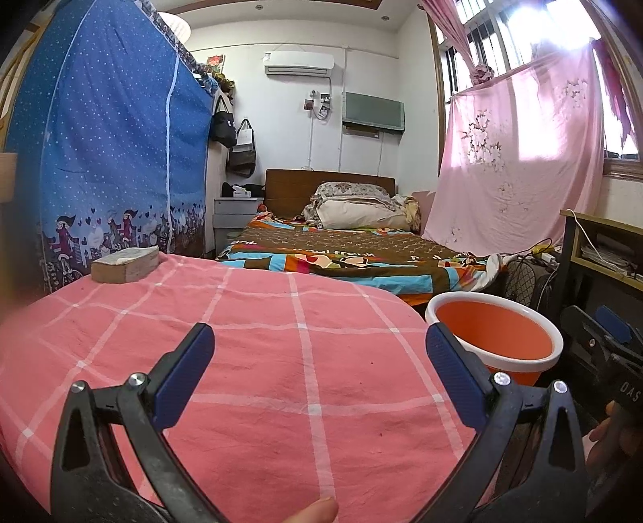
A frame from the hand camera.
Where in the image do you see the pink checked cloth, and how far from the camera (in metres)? <257, 362>, 0.18 m
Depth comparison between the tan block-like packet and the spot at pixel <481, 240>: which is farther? The spot at pixel <481, 240>
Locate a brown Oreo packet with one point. No brown Oreo packet in view
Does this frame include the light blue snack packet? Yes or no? No
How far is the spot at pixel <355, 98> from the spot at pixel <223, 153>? 1.56 m
